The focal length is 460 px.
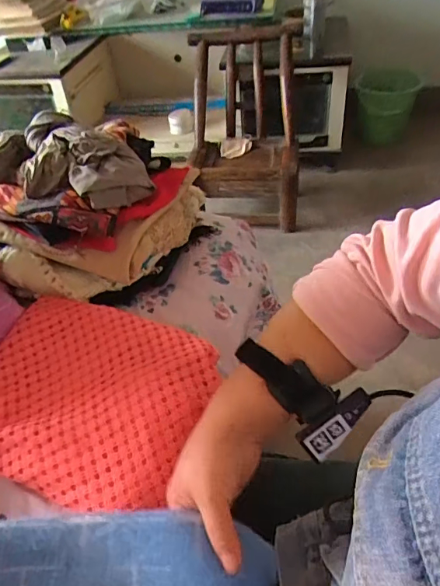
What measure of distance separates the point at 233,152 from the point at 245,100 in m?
0.164

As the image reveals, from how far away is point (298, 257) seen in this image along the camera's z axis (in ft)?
4.844

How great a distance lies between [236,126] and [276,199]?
32.2 cm

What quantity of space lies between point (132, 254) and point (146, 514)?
0.905 ft

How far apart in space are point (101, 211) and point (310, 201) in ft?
3.847

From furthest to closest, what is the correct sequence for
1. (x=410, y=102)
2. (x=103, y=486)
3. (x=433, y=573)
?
1. (x=410, y=102)
2. (x=103, y=486)
3. (x=433, y=573)

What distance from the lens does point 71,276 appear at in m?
0.552

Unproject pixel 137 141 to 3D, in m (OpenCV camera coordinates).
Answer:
(-0.105, -0.192, 0.585)

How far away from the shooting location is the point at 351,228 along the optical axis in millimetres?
1667

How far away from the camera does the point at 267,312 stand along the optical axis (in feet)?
2.323

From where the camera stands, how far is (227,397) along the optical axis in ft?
1.229

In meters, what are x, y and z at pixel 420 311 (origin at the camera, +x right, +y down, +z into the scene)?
(0.143, 0.013, 0.328)

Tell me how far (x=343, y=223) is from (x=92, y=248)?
4.197 ft

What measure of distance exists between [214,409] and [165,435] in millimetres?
66

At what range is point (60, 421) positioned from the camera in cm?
42.5

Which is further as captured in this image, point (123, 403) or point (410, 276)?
point (123, 403)

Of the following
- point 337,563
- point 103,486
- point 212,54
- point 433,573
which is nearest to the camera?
point 433,573

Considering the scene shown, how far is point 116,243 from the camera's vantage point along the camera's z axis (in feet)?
1.702

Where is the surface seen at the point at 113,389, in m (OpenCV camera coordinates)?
(-0.101, 0.092, 0.439)

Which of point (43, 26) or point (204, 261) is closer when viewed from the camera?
point (204, 261)

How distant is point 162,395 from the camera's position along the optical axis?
42.5 centimetres

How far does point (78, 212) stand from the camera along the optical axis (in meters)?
0.493

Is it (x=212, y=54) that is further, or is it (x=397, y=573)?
(x=212, y=54)
